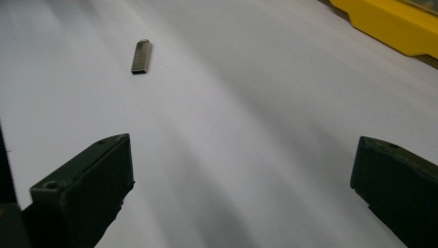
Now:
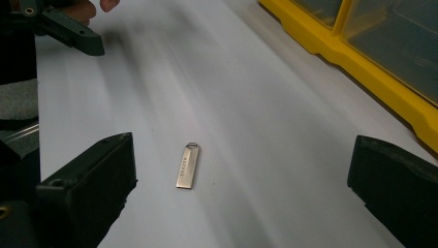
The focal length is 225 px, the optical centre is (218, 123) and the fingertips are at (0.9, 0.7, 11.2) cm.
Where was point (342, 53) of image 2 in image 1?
out of view
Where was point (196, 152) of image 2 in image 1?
[148, 46]
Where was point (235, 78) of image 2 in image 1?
out of view
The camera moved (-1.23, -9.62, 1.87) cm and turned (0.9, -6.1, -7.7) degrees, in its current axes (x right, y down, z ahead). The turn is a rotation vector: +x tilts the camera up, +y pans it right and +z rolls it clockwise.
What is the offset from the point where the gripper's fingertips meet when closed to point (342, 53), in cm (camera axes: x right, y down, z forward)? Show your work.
Same point in image 1: out of view, so can't triangulate
Depth: about 19.4 cm
Right of the camera = (x - centre x) * depth / focal length = (342 - 218) * 19.4 / 225 = 10.7 cm
Down from the camera = (y - centre y) * depth / focal length = (53 - 123) * 19.4 / 225 = -6.0 cm
From the fingertips = (right, down, depth) - fingertips = (10.7, -6.0, 19.4) - (0.9, 0.7, 11.2) = (9.8, -6.7, 8.2) cm
Between the fingers? no
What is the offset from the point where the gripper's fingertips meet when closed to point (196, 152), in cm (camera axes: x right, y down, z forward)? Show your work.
Same point in image 1: (148, 46)
Lens distortion: small
Corrected for the turn = (148, 46) rotated by (-0.9, 6.1, 7.7) degrees = (184, 45)
Parallax in y = 45 - 152 = -107 px
Pixels from centre = 45 - 123 = -78 px
Depth = (focal length * move down - pixels from centre * move ahead) / parallax = (225 * (-9.62) - (-78) * 1.87) / (-107) = (-2164.5 - (-145.86)) / (-107) = -2018.64 / (-107) = 18.9 cm
Right of the camera = (x - centre x) * depth / focal length = (196 - 218) * 18.9 / 225 = -1.8 cm
Down from the camera = (y - centre y) * depth / focal length = (152 - 123) * 18.9 / 225 = 2.4 cm
From the fingertips = (right, down, depth) - fingertips = (-1.8, 2.4, 18.9) - (0.9, 0.7, 11.2) = (-2.7, 1.7, 7.7) cm
Between the fingers? no
